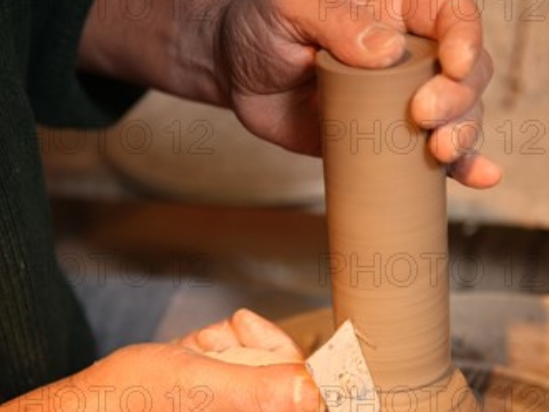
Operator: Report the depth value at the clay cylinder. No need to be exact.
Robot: 94 centimetres
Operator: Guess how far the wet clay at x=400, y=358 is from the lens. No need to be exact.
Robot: 97 centimetres
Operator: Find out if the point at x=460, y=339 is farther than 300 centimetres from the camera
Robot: no
